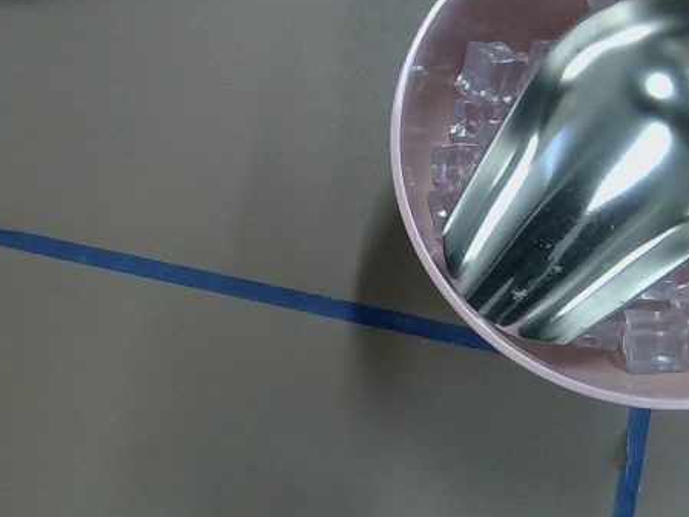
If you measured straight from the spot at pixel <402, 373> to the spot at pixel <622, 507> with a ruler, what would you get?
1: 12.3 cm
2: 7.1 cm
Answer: 1
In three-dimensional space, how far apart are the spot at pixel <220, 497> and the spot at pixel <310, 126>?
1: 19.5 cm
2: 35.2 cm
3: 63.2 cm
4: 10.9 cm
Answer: 1
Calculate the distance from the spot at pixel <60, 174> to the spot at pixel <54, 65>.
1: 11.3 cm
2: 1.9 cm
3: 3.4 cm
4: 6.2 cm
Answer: 4
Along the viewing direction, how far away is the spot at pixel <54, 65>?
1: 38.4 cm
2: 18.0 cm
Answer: 1
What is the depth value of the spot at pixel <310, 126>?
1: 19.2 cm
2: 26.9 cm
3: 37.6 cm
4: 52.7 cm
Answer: 3
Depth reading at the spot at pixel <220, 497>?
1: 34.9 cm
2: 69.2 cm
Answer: 1
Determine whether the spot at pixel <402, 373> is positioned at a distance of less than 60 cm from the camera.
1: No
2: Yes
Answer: 2
